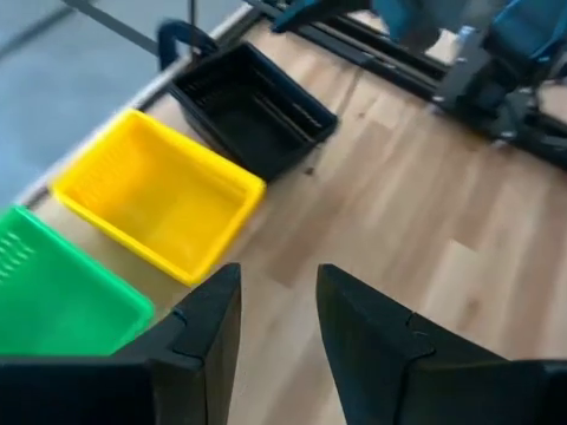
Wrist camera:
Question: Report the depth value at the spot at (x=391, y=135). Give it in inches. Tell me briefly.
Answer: 22.1 inches or so.

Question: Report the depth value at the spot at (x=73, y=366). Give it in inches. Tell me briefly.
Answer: 1.3 inches or so.

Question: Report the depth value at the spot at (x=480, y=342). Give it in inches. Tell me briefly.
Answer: 17.0 inches or so.

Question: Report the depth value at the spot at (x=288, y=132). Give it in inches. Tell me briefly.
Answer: 18.2 inches or so.

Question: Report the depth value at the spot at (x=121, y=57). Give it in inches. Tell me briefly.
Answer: 66.6 inches or so.

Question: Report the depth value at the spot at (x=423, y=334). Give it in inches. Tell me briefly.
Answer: 2.7 inches or so.

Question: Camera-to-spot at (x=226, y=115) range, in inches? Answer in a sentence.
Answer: The camera is 18.2 inches from the spot at (x=226, y=115).

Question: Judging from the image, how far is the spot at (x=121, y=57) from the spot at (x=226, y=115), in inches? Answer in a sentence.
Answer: It's about 60.0 inches.

